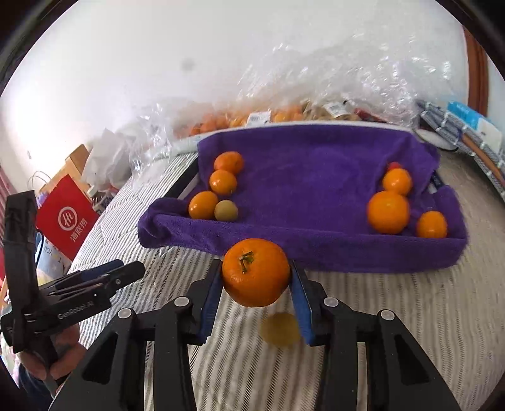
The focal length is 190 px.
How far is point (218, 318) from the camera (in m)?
0.14
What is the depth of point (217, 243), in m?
0.18
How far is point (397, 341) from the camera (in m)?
0.05
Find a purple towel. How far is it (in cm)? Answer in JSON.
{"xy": [307, 181], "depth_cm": 22.5}
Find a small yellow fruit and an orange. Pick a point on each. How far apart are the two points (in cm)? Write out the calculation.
Small yellow fruit: pixel (225, 211), depth ~ 19.9 cm
Orange: pixel (255, 270), depth ~ 10.3 cm
Difference across the image ~ 4.6 cm
Depth difference = 19.9 - 10.3 = 9.6 cm
Straight-line distance = sqrt(difference across the image**2 + depth difference**2) = sqrt(4.6**2 + 9.6**2) = 10.6 cm
